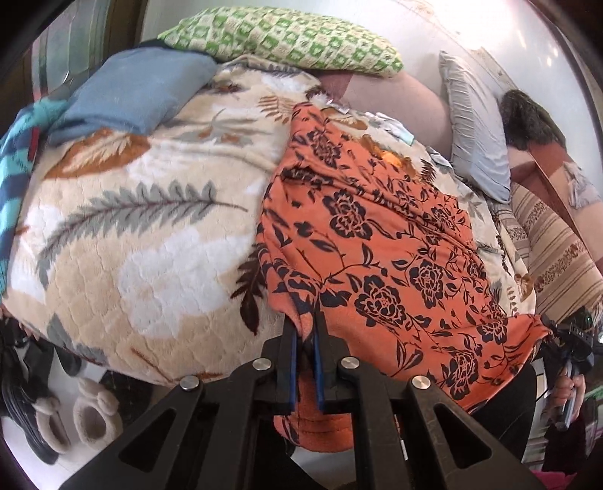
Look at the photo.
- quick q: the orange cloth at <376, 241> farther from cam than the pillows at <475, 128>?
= no
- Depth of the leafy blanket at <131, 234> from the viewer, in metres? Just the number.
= 0.182
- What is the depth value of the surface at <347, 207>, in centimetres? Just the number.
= 30.4
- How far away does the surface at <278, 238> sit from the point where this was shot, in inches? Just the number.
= 8.9
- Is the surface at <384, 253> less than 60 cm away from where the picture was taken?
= yes
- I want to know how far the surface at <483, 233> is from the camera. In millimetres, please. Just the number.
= 552
